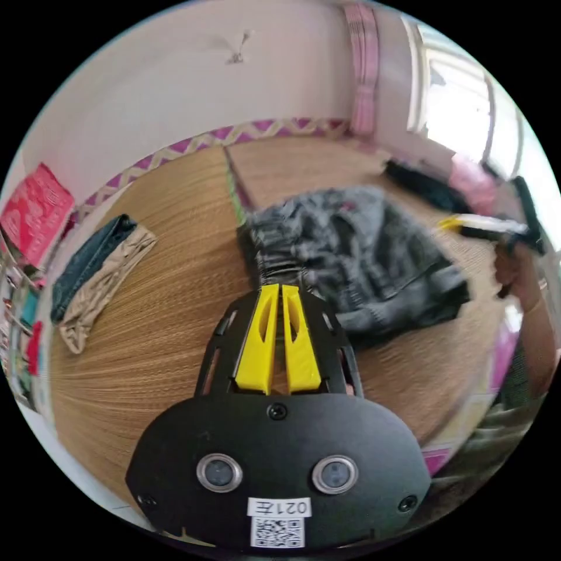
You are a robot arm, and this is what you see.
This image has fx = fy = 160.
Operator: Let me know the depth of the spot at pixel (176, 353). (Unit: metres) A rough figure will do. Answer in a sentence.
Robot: The distance between the lens and the spot at pixel (176, 353) is 0.22 metres.
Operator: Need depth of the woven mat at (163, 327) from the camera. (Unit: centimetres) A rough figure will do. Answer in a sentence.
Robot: Seen from the camera, the woven mat at (163, 327) lies at a depth of 25 centimetres.
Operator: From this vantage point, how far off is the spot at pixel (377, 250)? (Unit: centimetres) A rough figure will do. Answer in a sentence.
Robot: The spot at pixel (377, 250) has a depth from the camera of 29 centimetres.
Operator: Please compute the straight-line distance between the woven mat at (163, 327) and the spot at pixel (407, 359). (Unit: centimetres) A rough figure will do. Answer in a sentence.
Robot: The direct distance between the woven mat at (163, 327) and the spot at pixel (407, 359) works out to 42 centimetres.
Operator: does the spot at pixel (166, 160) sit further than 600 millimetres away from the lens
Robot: Yes
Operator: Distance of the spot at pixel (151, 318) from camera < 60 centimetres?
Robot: Yes
